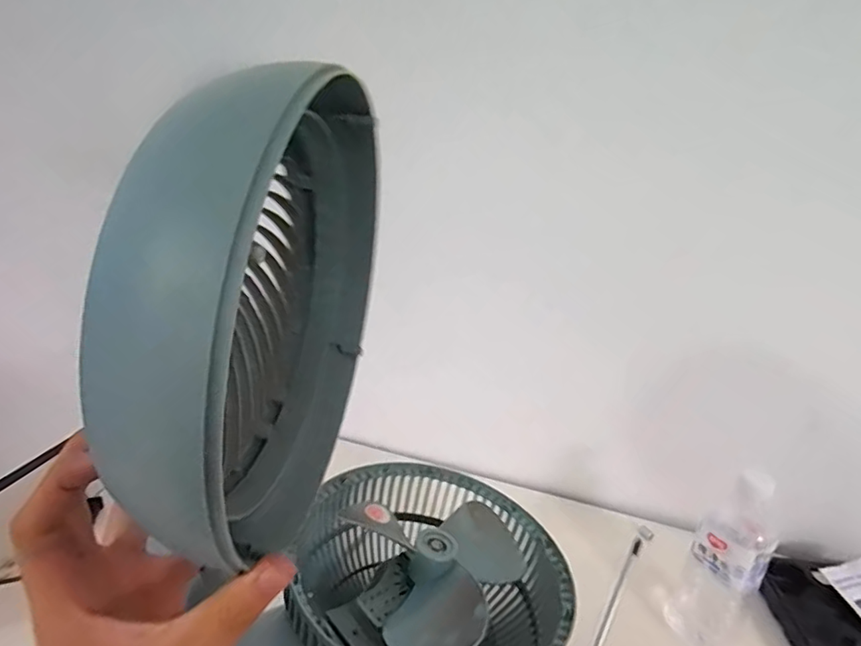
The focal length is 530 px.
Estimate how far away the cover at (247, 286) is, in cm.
29.1
